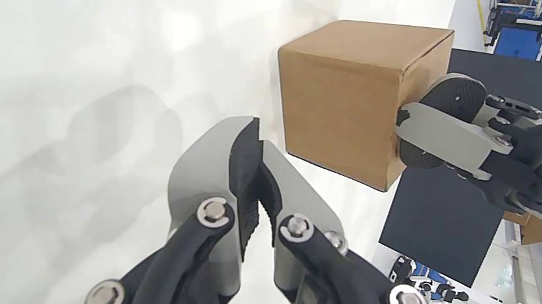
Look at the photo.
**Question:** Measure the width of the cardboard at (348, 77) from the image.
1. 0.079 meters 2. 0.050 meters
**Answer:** 1.

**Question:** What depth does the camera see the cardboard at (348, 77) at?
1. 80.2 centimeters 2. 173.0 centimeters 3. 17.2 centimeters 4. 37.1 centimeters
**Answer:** 3.

